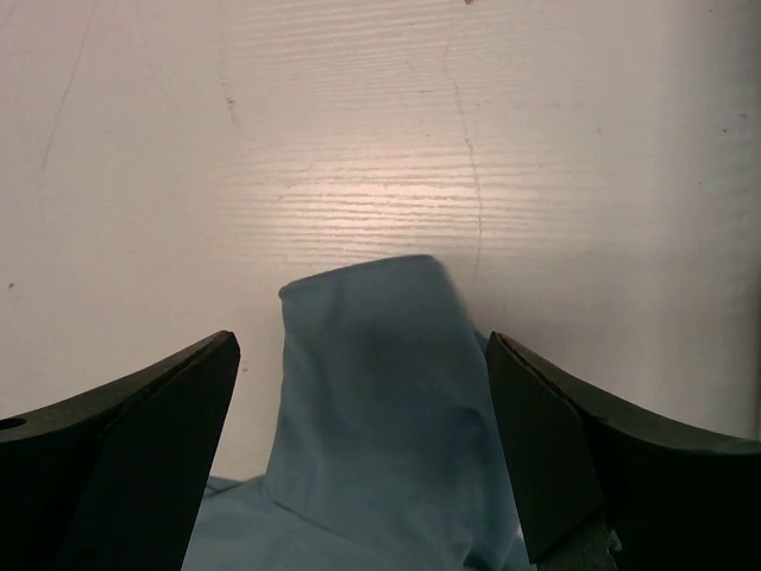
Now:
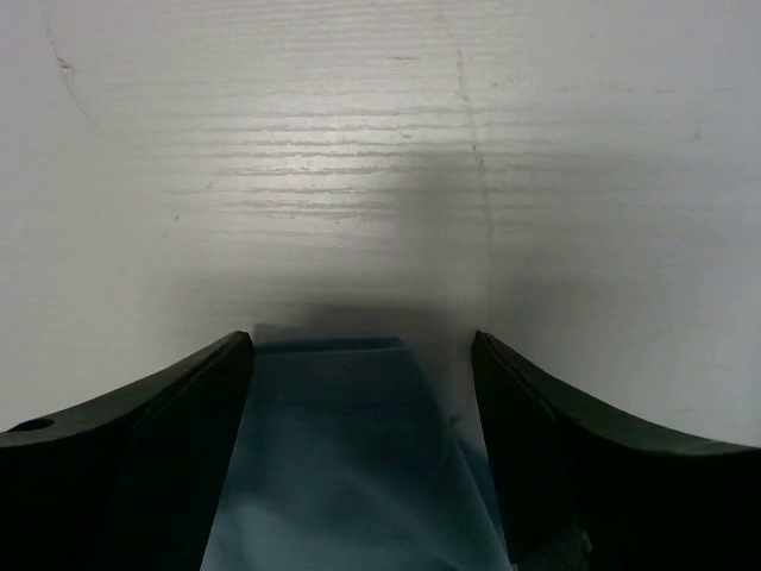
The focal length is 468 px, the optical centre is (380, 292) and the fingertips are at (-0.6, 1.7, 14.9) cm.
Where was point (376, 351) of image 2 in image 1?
[408, 265]
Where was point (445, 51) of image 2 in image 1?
[448, 87]
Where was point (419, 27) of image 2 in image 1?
[433, 75]
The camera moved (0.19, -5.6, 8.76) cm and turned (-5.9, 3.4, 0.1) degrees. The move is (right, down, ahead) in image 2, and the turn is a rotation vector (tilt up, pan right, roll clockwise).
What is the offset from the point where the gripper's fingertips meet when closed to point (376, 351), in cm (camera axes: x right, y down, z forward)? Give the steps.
Same point in image 1: (408, 265)
Lens distortion: small
Without the rotation = (408, 265) rotated by (5.9, -3.4, -0.1) degrees = (380, 216)
Parallax in y = 216 − 351 = -135 px
Pixels from centre = 216 − 292 = -76 px
Depth = (focal length × move down − pixels from centre × move ahead) / parallax = (468 × (-5.6) − (-76) × 8.76) / (-135) = (-2620.8 − (-665.76)) / (-135) = -1955.04 / (-135) = 14.5 cm
Right of the camera = (x − centre x) × depth / focal length = (376 − 380) × 14.5 / 468 = -0.1 cm
Down from the camera = (y − centre y) × depth / focal length = (351 − 292) × 14.5 / 468 = 1.8 cm
Offset = (right, down, depth) − fingertips = (-0.1, 1.8, 14.5) − (-0.6, 1.7, 14.9) = (0.5, 0.1, -0.4) cm
Is that point where the fingertips would close? yes
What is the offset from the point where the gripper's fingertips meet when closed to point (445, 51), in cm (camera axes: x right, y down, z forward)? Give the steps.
Same point in image 1: (448, 87)
Lens distortion: small
Without the rotation = (448, 87) rotated by (5.9, -3.4, -0.1) degrees = (422, 28)
Parallax in x = 422 − 445 = -23 px
Pixels from centre = 422 − 380 = 42 px
Depth = (focal length × move right − pixels from centre × move ahead) / parallax = (468 × 0.19 − 42 × 8.76) / (-23) = (88.92 − 367.92) / (-23) = -279 / (-23) = 12.1 cm
Right of the camera = (x − centre x) × depth / focal length = (445 − 380) × 12.1 / 468 = 1.7 cm
Down from the camera = (y − centre y) × depth / focal length = (51 − 292) × 12.1 / 468 = -6.2 cm
Offset = (right, down, depth) − fingertips = (1.7, -6.2, 12.1) − (-0.6, 1.7, 14.9) = (2.3, -7.9, -2.8) cm
Is that point where the fingertips would close? no
